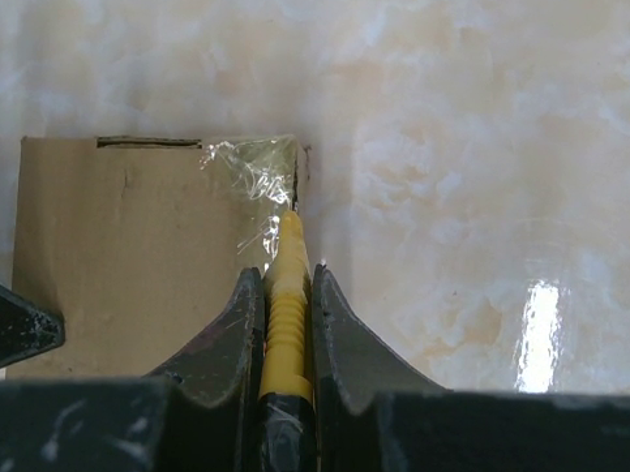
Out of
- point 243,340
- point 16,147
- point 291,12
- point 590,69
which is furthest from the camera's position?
point 16,147

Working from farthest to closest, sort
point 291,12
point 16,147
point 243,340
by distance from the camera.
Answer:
1. point 16,147
2. point 291,12
3. point 243,340

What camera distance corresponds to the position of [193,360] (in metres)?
0.085

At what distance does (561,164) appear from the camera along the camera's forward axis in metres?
0.228

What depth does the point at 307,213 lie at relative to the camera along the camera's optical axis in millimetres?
244

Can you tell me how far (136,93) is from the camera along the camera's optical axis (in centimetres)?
25.9

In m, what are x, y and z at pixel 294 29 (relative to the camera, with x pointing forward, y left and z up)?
(0.247, 0.010, 0.102)

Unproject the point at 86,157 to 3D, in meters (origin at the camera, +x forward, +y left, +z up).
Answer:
(0.225, 0.102, 0.035)

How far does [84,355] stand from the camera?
0.226 metres

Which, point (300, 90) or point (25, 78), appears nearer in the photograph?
point (300, 90)

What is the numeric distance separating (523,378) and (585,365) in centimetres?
2.6

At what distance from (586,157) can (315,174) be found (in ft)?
0.401

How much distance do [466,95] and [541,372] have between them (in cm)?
12.8

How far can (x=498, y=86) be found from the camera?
0.762 ft

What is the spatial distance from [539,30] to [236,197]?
15.8cm

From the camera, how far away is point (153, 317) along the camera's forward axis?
220 mm

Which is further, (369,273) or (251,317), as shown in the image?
(369,273)

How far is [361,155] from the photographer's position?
0.241 m

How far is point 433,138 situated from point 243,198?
0.093 m

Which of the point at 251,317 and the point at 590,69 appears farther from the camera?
the point at 590,69

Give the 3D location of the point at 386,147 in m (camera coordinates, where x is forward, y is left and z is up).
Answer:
(0.239, -0.034, 0.041)

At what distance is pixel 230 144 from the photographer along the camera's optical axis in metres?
0.214

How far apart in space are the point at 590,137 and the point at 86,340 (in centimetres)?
24.1
